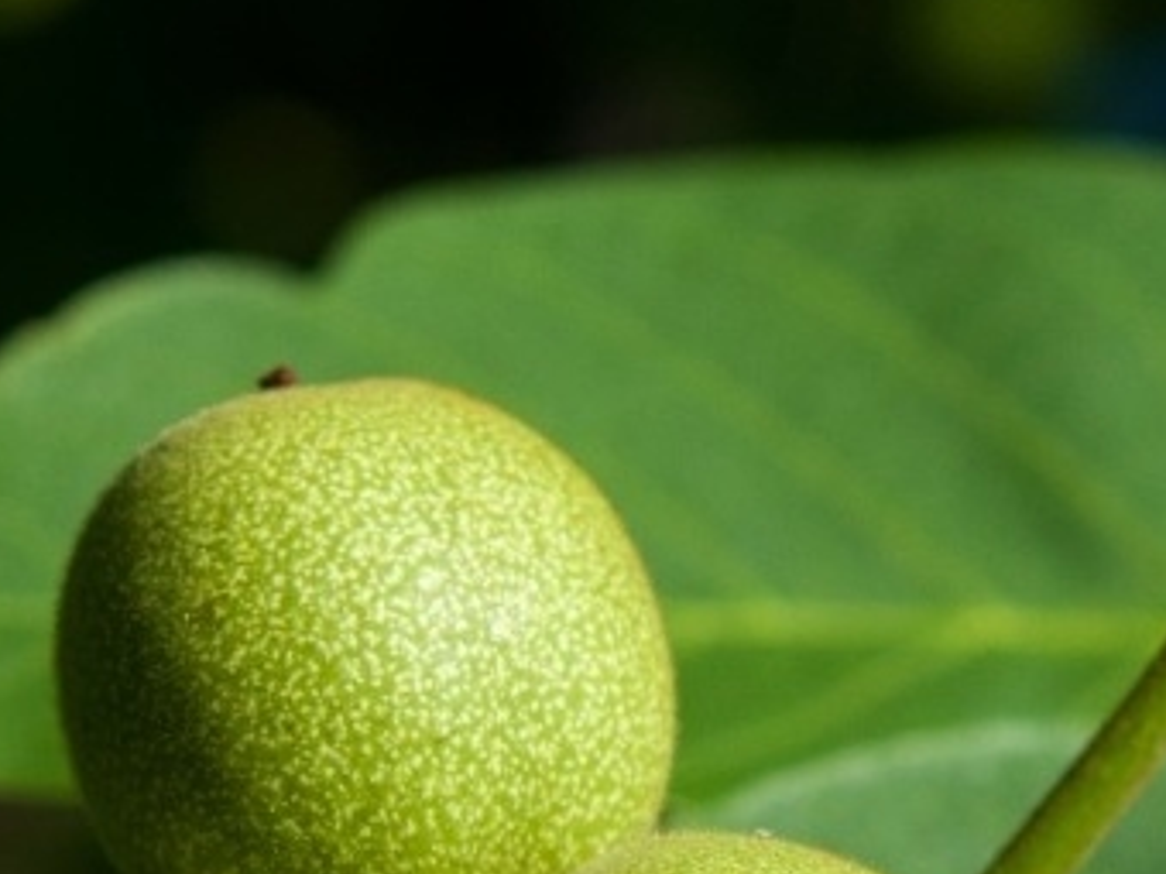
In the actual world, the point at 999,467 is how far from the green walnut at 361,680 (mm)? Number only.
150
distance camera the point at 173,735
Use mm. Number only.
364
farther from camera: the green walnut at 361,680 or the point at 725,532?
point at 725,532
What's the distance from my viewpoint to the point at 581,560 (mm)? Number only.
372
